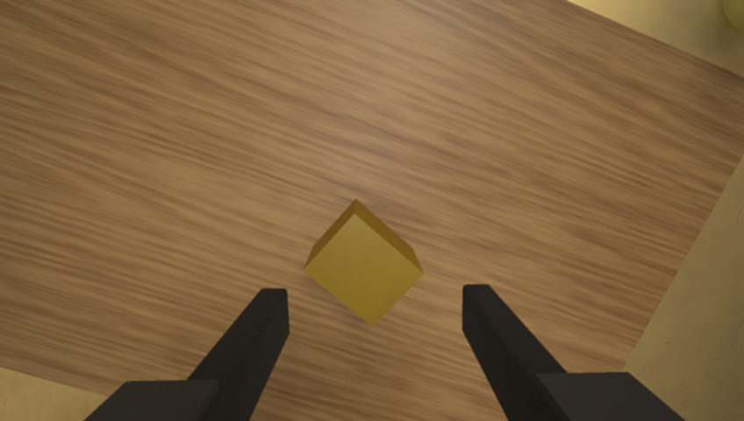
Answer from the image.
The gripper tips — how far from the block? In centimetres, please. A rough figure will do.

Approximately 7 centimeters.

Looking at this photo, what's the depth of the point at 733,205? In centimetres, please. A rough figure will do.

Approximately 28 centimeters.

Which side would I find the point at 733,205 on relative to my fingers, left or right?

Right.

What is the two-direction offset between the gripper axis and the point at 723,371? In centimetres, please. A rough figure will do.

Right 29 centimeters; down 12 centimeters.

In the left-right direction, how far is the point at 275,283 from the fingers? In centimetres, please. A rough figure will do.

Left 7 centimeters.

